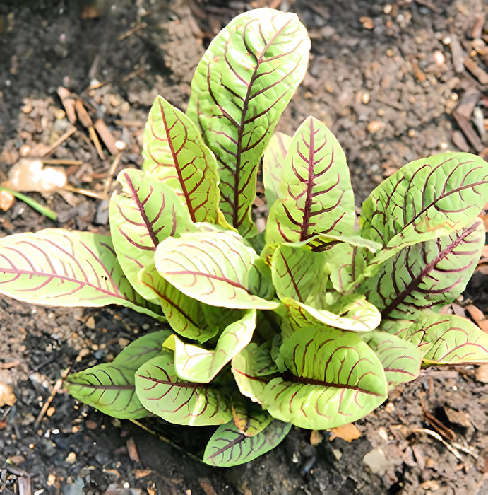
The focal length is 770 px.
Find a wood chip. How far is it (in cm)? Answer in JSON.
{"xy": [457, 54], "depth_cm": 47.4}
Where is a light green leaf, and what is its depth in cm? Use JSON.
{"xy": [246, 97], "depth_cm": 35.9}
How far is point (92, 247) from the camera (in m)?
0.357
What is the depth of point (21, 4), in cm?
46.9
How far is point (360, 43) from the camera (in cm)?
47.8
